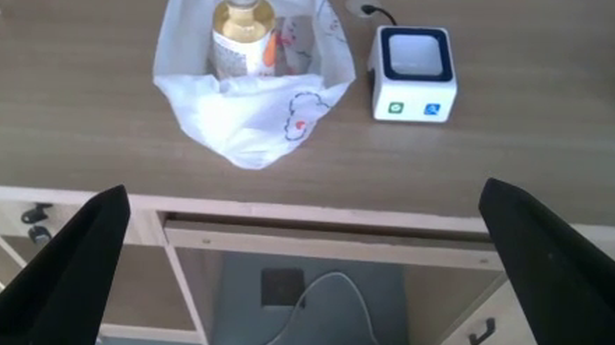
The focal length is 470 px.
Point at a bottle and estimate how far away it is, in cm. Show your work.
Location: (242, 13)
Opposite edges: (214, 23), (274, 21)
Size in pixels = √((274 - 214)² + (23 - 21)²) = 60 px
Real size ≈ 6.5 cm
Distance from the camera = focal length · real size / size in pixels = 470 · 6.5 / 60 = 50.9 cm
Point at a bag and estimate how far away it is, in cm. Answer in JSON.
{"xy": [249, 116], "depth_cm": 50.3}
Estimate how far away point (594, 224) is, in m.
0.521
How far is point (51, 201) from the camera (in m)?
0.565
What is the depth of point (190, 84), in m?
0.486
